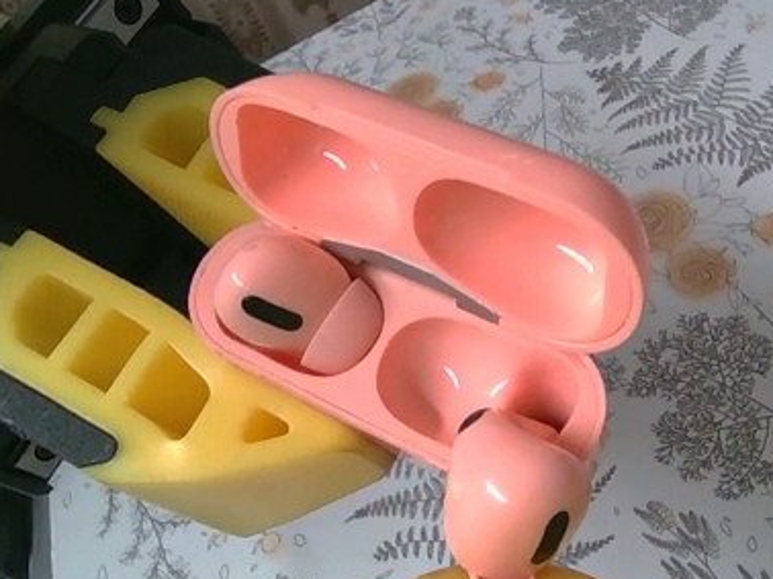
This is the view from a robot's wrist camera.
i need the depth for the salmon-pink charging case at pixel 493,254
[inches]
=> about 3.8 inches
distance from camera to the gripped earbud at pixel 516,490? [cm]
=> about 8.1 centimeters
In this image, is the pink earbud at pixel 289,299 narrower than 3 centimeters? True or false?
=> true
